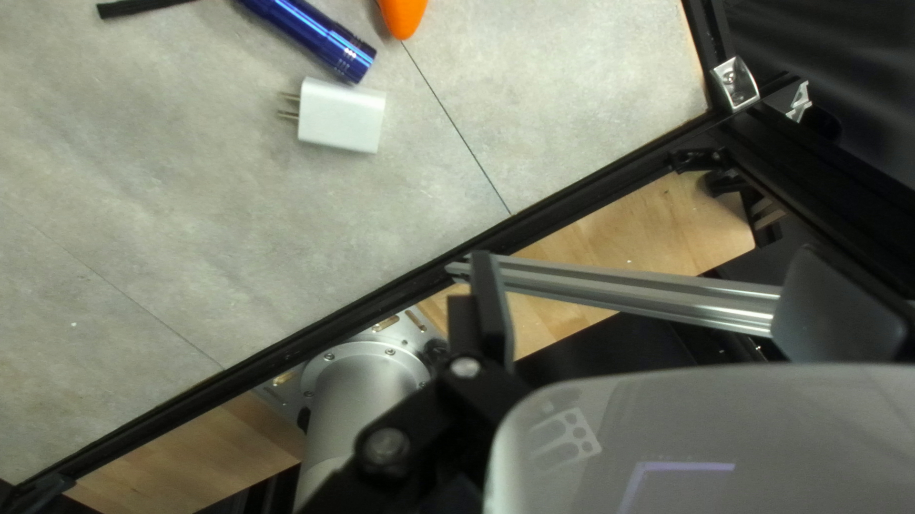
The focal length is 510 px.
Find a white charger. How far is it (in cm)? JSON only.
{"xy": [341, 109], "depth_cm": 32.2}
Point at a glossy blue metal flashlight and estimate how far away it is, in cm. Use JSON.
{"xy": [331, 49], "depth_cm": 30.7}
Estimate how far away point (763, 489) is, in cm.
6.4
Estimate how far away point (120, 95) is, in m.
0.332
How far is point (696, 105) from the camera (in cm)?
36.5
